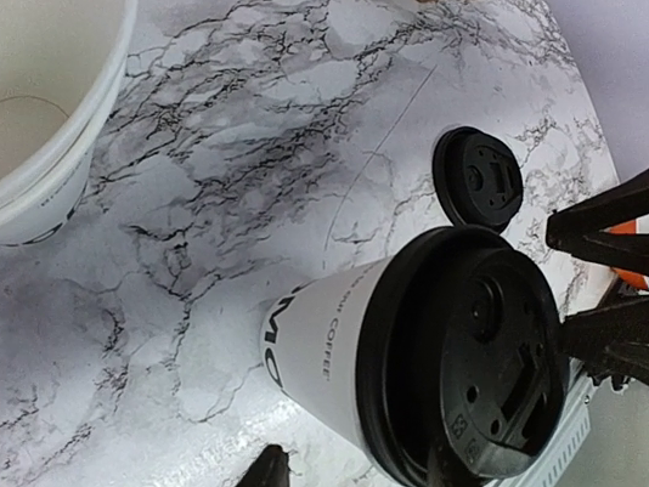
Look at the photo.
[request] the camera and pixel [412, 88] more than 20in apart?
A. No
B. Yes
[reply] A.
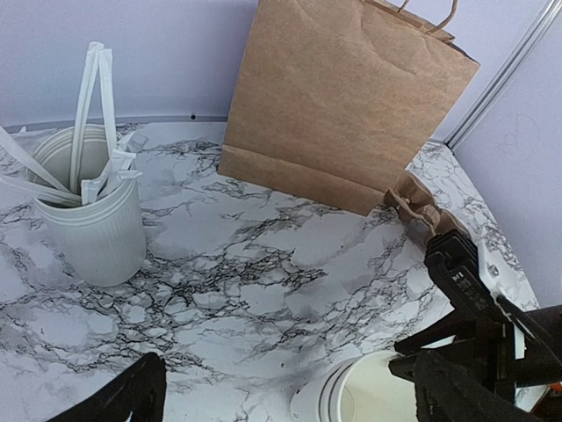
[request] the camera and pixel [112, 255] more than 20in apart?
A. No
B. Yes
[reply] A.
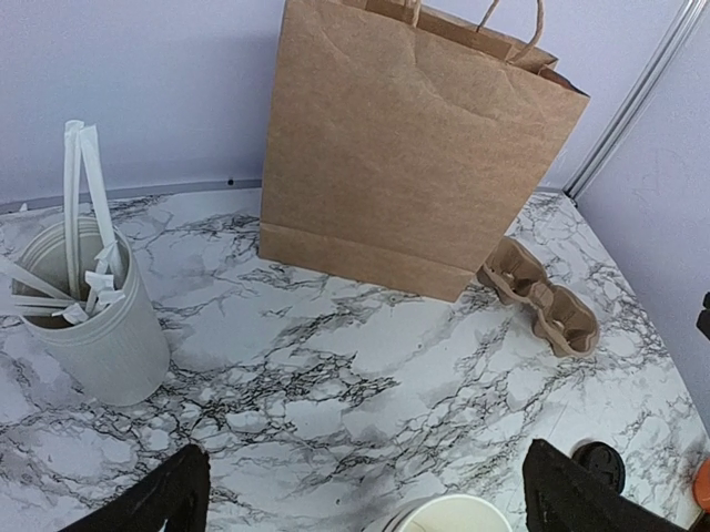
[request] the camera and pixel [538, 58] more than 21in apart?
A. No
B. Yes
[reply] A.
